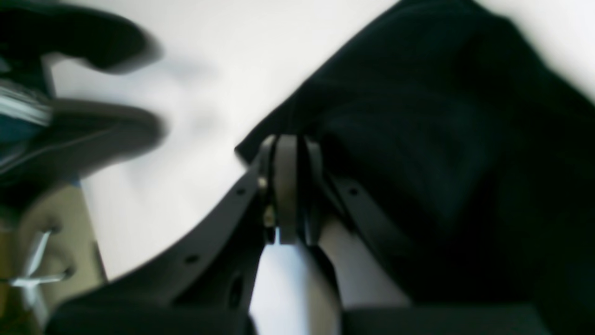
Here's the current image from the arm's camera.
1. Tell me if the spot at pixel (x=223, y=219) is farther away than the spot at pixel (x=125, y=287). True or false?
true
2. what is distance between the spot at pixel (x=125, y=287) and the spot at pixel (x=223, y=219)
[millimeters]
28 mm
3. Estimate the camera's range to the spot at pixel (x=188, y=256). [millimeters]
58 mm
